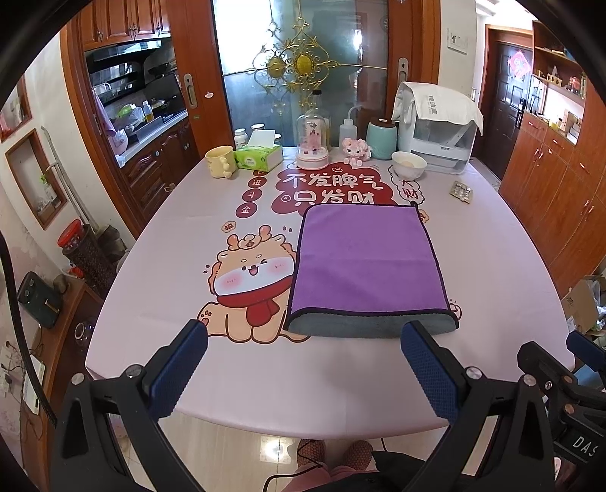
Between the green tissue box near (260, 157) and the blister pack near (461, 192), the distance is 652 mm.
From where the picture was taken, the purple towel near (363, 260) is about 442 mm away.
The pink table near (159, 287) sits 430 mm from the camera.
The range from the camera to the blister pack near (461, 192) is 595 mm.
From the viewpoint of this photo, the pink toy near (356, 151) is 679 mm away.
